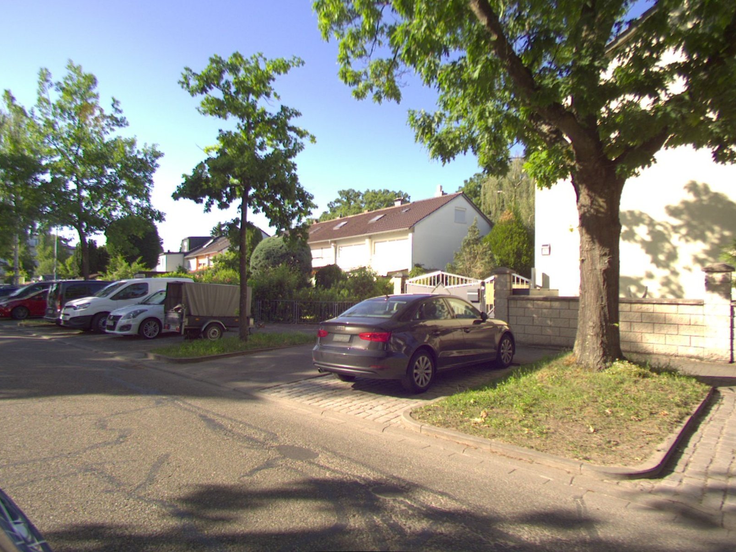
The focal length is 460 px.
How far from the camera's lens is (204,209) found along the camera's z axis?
11.0 m

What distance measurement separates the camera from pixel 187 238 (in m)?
66.7

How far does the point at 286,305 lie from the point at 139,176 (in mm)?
7771

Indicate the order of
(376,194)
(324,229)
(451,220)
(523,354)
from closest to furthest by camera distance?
(523,354)
(451,220)
(324,229)
(376,194)

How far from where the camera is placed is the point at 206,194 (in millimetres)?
11495

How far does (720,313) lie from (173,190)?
489 inches

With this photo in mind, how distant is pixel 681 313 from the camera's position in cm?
892

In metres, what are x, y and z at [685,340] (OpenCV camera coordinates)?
(6.09, 1.20, 8.87)

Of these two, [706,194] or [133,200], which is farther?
[133,200]

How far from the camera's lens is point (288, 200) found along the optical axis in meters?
12.3

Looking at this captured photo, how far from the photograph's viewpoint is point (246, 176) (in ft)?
34.6

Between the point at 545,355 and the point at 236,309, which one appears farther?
the point at 236,309

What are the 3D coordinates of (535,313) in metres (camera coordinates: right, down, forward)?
(3.91, 0.86, 10.78)

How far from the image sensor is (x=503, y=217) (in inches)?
1348

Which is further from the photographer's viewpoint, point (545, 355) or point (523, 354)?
point (523, 354)

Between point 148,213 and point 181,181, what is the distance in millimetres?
10961

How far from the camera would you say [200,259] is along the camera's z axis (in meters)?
60.6

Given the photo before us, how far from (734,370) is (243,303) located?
36.9ft

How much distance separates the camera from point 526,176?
35.7m

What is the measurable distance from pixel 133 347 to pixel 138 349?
30cm

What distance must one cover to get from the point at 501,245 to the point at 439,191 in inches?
348

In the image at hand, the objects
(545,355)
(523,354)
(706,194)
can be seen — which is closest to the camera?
(545,355)

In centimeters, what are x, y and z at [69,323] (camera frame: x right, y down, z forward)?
(-974, 151, 1488)
